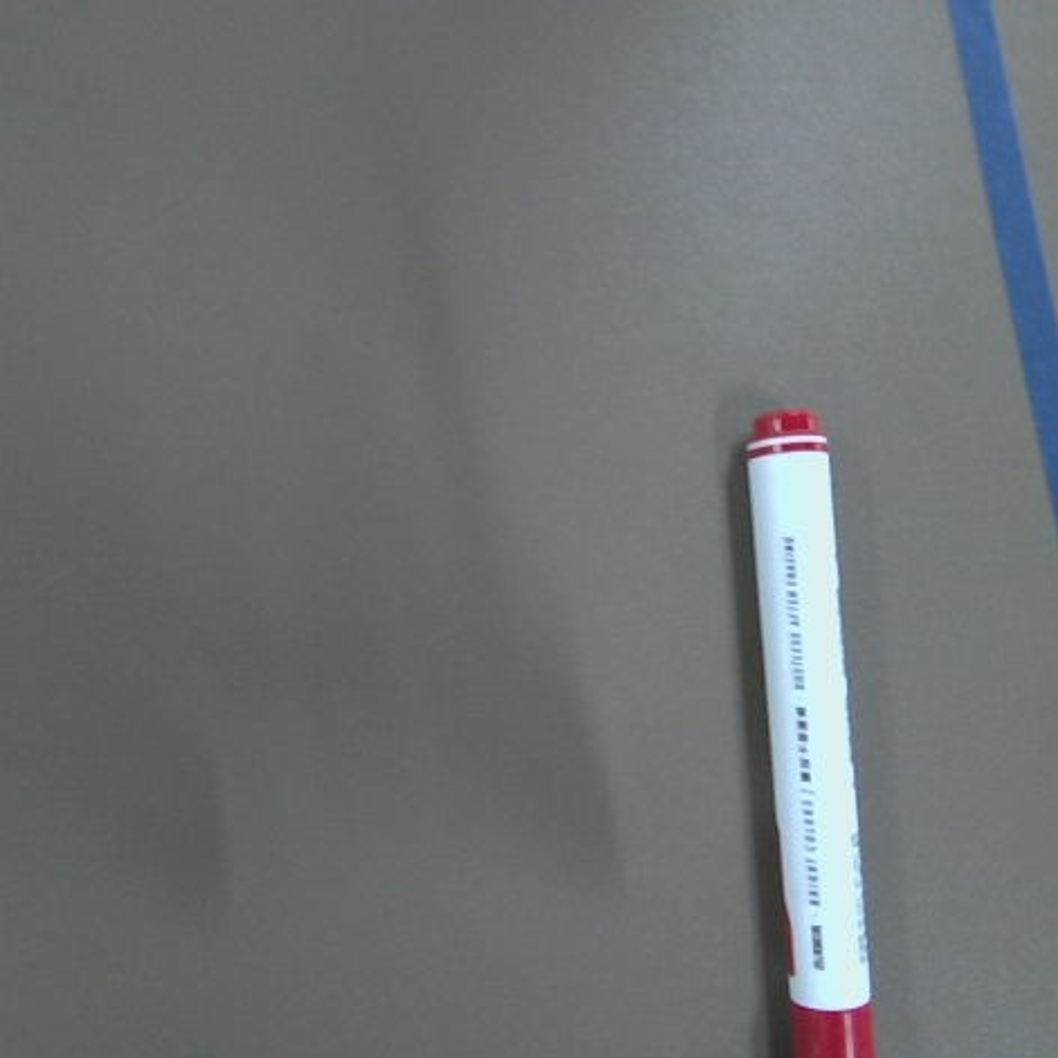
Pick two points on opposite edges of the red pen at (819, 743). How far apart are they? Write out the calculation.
Physical size ≈ 1.4 cm
Edges: (771, 748), (849, 741)
Size in pixels = √((849 - 771)² + (748 - 741)²) = 78 px
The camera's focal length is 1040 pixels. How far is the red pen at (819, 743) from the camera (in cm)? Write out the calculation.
Distance = focal length × physical size / size in pixels = 1040 × 1.4 / 78 = 18.7 cm
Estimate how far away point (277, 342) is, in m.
0.199
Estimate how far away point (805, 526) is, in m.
0.191
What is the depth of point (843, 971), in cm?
18.4
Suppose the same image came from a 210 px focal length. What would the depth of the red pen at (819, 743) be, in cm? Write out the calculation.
Distance = focal length × physical size / size in pixels = 210 × 1.4 / 78 = 3.8 cm
